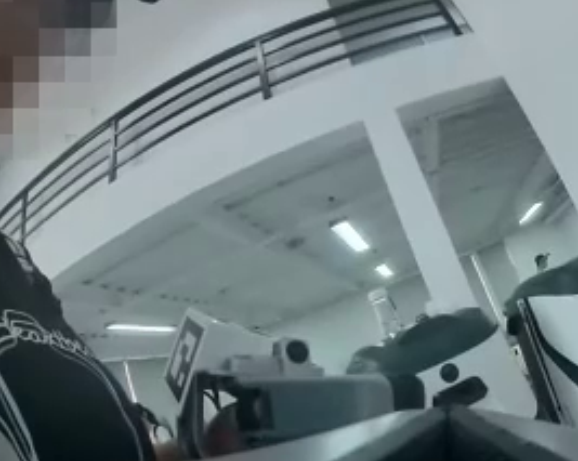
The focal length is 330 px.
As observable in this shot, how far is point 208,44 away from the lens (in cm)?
310.5

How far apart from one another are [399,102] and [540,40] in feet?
3.029

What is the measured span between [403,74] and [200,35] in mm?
2190

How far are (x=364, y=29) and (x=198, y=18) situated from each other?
1811mm

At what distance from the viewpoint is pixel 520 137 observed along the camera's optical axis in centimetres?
274.6

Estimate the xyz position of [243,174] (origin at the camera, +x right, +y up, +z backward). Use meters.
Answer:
(-0.300, 0.360, -2.290)

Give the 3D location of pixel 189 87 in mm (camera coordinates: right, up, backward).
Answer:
(-900, 1177, -2920)

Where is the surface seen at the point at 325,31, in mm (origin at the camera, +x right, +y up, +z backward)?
(183, 1641, -2607)

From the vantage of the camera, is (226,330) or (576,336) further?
(576,336)

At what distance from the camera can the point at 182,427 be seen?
0.641 feet

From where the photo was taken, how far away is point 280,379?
0.547ft

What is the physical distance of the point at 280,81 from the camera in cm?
256.6

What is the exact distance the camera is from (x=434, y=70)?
1.911 meters

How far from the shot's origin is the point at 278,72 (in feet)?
8.688

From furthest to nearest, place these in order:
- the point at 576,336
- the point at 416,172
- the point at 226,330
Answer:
the point at 416,172
the point at 576,336
the point at 226,330

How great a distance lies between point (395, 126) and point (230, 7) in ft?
7.922

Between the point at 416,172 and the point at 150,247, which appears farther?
the point at 150,247

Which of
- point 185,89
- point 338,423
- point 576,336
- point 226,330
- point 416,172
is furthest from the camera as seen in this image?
point 185,89

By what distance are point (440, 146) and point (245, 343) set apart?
2.965 meters

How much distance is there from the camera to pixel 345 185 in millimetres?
3070

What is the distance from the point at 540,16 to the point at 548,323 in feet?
4.807

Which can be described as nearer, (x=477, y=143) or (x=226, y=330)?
(x=226, y=330)

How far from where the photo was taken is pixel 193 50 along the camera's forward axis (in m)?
3.149
